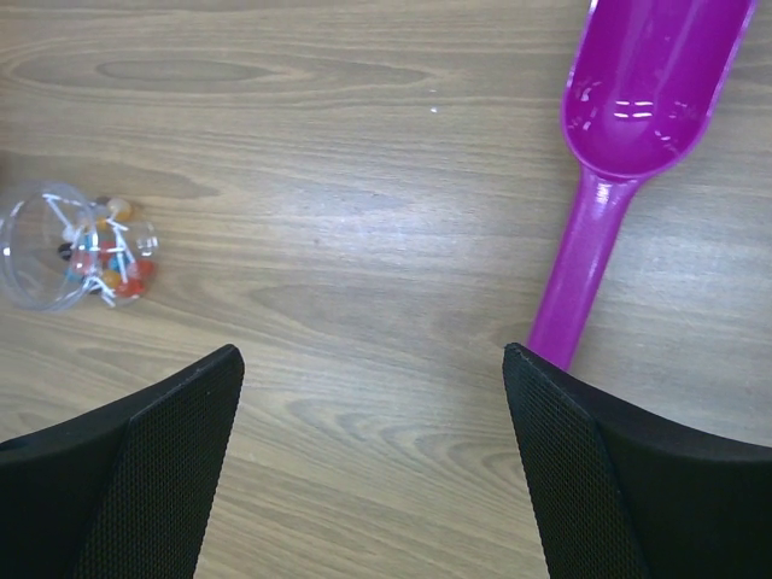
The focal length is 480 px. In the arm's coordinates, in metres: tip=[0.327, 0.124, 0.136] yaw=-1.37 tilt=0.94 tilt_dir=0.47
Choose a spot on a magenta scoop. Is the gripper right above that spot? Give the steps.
Magenta scoop: pixel (603, 230)
Where the gripper would land: (455, 330)
Error right in the picture: about 0.075 m
Error up in the picture: about 0.046 m
Picture right, in the arm's axes = (cos(yaw), sin(yaw)) = (cos(-1.37), sin(-1.37)) = (0.199, -0.980)
Picture up, in the arm's axes = (-sin(yaw), cos(yaw)) = (0.980, 0.199)
Move = error right * picture right + error up * picture up = 0.075 * (0.199, -0.980) + 0.046 * (0.980, 0.199) = (0.060, -0.064) m
Goal = tip + move = (0.327, 0.124) + (0.060, -0.064) = (0.387, 0.060) m
Length of the move = sqrt(0.060^2 + (-0.064)^2) = 0.088 m
Lined up (within 0.02 m)? 0.088 >= 0.02, so no
